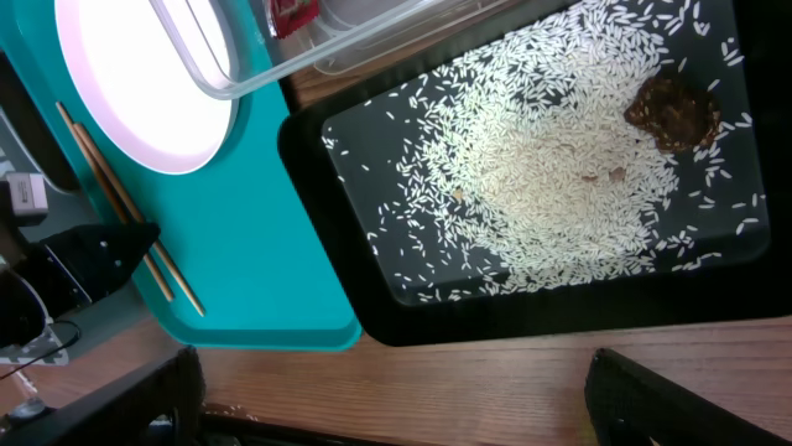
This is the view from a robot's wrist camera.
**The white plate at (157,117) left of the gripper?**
Yes.

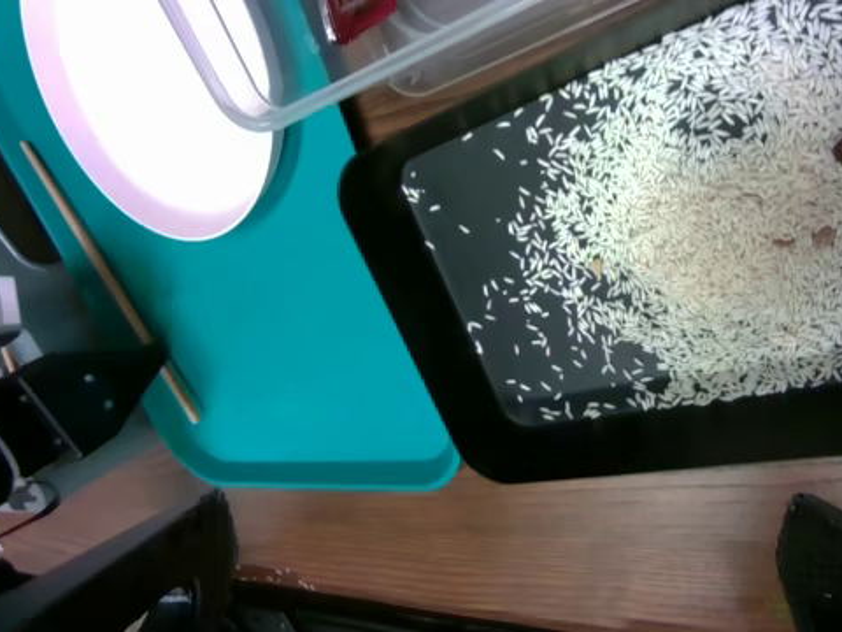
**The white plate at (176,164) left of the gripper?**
Yes.

